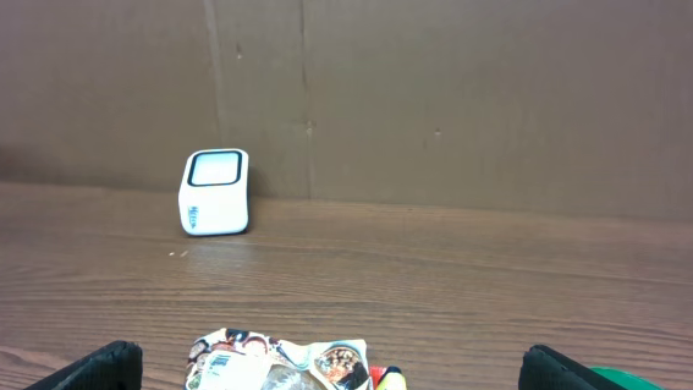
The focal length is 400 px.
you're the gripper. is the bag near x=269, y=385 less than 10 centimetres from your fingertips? No
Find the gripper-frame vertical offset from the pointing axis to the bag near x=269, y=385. Down: 15.0 centimetres
